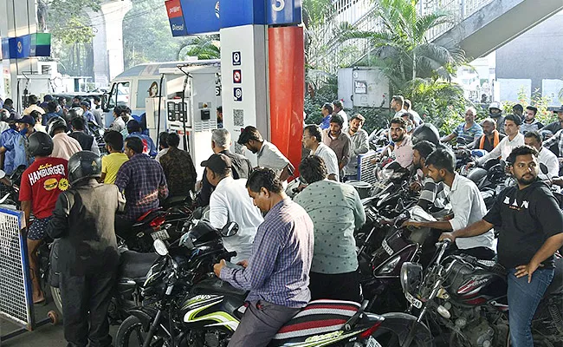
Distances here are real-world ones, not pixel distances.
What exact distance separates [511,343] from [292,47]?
5.30 meters

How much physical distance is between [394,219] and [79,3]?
37951 millimetres

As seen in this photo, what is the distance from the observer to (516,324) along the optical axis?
450 centimetres

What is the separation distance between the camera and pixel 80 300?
5.24 metres

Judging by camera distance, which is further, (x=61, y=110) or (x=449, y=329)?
(x=61, y=110)

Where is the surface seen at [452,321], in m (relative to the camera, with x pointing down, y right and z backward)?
(1.11, 1.29, -4.87)

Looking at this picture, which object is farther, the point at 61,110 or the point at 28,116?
the point at 61,110

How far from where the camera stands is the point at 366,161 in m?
10.1

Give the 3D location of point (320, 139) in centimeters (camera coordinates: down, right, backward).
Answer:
(-40, 47, -765)

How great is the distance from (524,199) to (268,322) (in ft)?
6.34

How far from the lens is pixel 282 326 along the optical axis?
412 cm

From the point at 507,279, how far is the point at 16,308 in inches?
180

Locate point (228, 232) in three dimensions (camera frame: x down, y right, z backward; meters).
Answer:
(0.42, -0.38, -4.67)

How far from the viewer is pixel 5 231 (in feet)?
20.1

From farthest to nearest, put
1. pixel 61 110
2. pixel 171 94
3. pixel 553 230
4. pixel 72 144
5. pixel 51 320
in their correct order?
1. pixel 61 110
2. pixel 171 94
3. pixel 72 144
4. pixel 51 320
5. pixel 553 230

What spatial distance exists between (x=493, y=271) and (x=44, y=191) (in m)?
4.22

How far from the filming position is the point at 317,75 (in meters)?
21.1

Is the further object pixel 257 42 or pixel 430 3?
pixel 430 3

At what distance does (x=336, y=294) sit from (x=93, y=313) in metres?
2.08

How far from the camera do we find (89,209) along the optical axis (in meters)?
5.16

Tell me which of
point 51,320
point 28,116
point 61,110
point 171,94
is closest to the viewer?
point 51,320

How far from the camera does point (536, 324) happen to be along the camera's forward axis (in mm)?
4781

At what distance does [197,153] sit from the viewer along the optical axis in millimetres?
11312
